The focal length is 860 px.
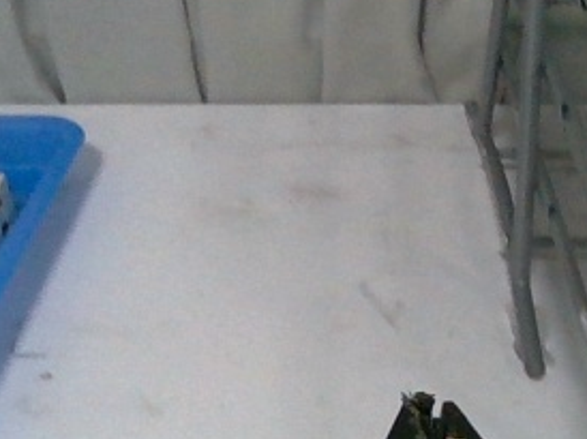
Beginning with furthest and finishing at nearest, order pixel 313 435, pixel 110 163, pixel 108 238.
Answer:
pixel 110 163 → pixel 108 238 → pixel 313 435

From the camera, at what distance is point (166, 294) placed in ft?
1.592

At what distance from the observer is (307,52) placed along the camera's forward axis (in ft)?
2.075

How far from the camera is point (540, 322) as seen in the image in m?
0.453

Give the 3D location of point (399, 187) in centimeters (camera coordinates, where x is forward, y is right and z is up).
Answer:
(56.7, 7.1, 2.1)

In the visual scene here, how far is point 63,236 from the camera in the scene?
53.2 cm

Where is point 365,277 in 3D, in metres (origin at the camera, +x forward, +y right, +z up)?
(0.492, 0.042, -0.033)

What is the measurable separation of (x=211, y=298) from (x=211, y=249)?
4.6 cm

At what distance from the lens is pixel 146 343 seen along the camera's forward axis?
453mm

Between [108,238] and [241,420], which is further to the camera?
[108,238]

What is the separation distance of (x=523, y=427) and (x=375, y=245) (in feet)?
0.509

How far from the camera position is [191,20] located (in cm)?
62.4

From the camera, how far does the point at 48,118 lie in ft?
1.936

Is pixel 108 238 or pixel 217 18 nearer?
pixel 108 238

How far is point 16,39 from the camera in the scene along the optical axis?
630 mm

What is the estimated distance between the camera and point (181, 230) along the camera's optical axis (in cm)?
53.5

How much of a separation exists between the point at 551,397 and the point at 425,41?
11.90 inches

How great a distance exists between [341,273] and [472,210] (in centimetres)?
10.4

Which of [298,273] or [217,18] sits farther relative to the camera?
[217,18]

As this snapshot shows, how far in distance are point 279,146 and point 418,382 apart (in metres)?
0.243

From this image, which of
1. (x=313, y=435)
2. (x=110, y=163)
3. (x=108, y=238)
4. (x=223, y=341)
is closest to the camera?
(x=313, y=435)

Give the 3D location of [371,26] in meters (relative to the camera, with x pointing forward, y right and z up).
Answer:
(0.606, 0.056, 0.137)

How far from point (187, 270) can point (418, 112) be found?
0.243 meters
